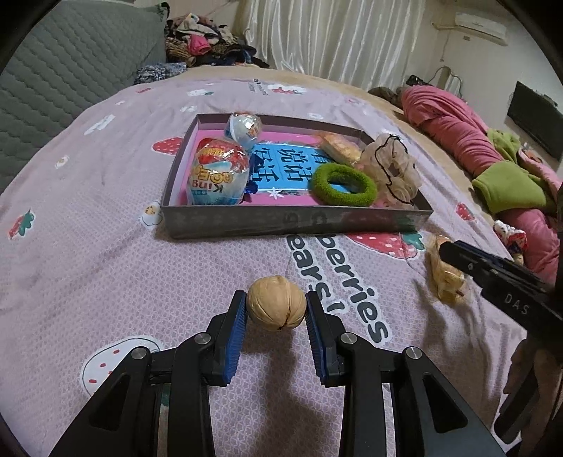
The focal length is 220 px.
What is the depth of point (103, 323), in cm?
10.8
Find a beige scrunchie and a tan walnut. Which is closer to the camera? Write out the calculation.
Beige scrunchie: at (391, 165), depth ≈ 24.8 cm
Tan walnut: at (275, 303), depth ≈ 10.1 cm
Compare the depths: 10.1 < 24.8
Answer: tan walnut
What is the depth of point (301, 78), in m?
0.96
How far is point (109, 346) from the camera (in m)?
0.10
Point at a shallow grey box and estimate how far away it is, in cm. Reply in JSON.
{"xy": [291, 219], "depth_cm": 19.4}
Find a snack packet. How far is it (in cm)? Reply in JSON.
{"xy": [339, 146], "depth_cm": 29.2}
